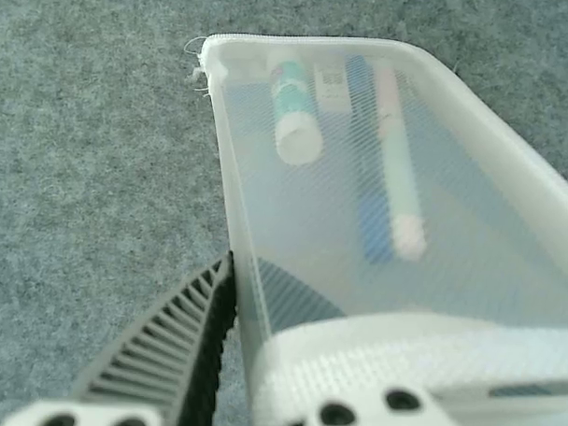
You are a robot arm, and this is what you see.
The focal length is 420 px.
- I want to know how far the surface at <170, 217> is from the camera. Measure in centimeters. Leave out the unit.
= 23.9
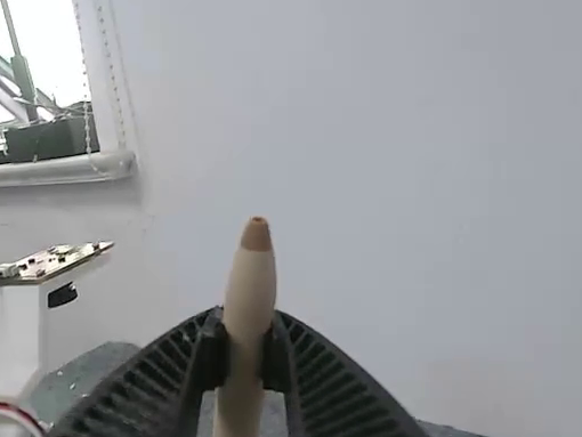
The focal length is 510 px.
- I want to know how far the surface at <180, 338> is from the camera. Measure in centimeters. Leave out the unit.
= 11.1
